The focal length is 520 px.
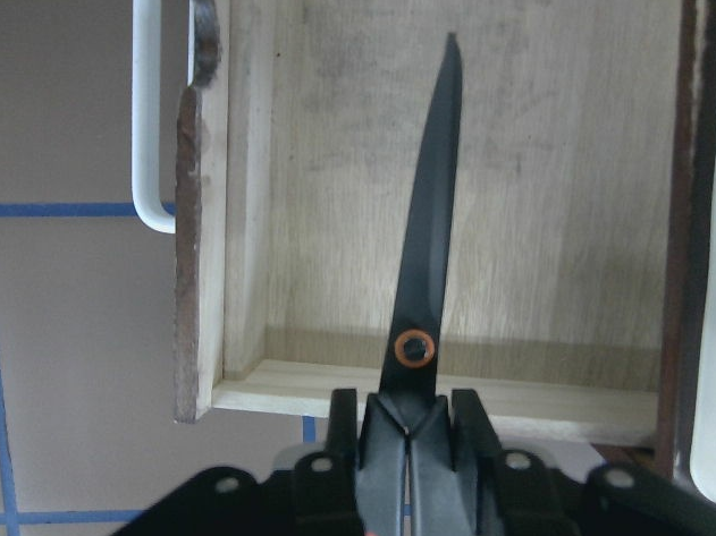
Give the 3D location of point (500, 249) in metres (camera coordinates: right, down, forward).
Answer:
(0.072, -0.009, 0.263)

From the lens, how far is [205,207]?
0.217 meters

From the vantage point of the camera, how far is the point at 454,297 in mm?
269

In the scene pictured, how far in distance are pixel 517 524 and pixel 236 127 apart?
19.4 centimetres

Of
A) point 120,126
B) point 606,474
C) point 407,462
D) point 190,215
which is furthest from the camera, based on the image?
point 120,126

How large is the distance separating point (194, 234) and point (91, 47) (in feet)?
0.810

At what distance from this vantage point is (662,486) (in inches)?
4.09

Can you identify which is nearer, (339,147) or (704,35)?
(704,35)

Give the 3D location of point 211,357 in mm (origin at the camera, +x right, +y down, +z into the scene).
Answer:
(-65, 40, 233)

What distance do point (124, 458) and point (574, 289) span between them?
344 mm

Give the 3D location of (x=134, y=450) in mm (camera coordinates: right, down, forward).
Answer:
(-169, 138, 398)

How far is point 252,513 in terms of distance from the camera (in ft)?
0.345

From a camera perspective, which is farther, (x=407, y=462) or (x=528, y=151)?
(x=528, y=151)

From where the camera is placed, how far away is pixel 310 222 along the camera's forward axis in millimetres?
272

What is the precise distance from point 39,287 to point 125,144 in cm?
12.3

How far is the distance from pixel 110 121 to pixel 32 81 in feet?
0.201

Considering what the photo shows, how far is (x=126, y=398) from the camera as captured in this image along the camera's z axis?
1.296 ft

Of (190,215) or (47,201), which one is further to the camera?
(47,201)

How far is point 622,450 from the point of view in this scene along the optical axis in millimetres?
232

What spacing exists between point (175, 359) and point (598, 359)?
0.204 m

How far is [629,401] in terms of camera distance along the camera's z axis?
25.1cm

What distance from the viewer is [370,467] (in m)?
0.141

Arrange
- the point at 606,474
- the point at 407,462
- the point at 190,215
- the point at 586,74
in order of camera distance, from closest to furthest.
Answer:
the point at 606,474, the point at 407,462, the point at 190,215, the point at 586,74
